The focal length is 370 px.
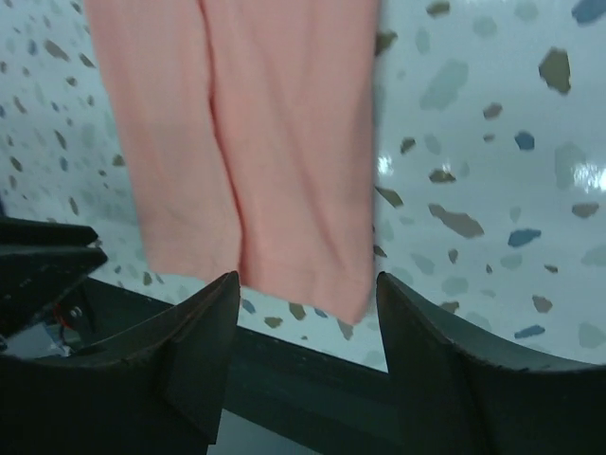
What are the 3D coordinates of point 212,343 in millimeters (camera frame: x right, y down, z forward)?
(-27, 31, 104)

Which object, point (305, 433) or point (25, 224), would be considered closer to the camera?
point (25, 224)

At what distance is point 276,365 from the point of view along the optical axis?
324 millimetres

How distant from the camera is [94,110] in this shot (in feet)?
1.03

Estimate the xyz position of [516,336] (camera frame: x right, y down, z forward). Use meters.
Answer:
(0.119, 0.060, 0.213)

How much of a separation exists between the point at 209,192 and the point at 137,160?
0.08 m

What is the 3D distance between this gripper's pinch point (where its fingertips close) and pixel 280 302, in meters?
0.15

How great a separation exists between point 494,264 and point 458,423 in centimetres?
15.8

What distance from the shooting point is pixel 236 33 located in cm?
22.4

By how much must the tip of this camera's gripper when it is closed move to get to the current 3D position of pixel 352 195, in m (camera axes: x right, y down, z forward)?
(0.027, -0.041, 0.080)

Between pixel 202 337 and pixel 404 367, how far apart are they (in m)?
0.06

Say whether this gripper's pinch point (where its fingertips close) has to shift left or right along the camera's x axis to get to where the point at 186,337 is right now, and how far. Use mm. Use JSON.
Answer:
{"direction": "left", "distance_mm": 26}

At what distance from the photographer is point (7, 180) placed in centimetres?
44.1

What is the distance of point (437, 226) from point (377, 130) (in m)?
0.06

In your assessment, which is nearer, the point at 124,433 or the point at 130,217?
the point at 124,433

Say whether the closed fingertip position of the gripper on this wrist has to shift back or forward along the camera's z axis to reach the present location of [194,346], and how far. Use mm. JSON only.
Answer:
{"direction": "back", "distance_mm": 61}

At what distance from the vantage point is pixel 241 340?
0.34 meters

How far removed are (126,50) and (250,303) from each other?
21.6cm

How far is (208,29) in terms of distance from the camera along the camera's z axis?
0.761 ft

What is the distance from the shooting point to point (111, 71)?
28.7cm

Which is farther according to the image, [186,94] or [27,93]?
[27,93]

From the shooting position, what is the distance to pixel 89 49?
29.0cm

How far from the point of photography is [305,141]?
0.23 metres

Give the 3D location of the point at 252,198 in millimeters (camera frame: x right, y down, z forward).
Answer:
(-42, -25, 268)

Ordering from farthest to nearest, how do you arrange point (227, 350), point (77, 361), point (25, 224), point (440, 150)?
point (25, 224) → point (440, 150) → point (227, 350) → point (77, 361)

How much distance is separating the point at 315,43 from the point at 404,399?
7.18 inches

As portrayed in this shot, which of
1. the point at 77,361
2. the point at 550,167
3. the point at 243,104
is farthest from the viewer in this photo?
the point at 243,104
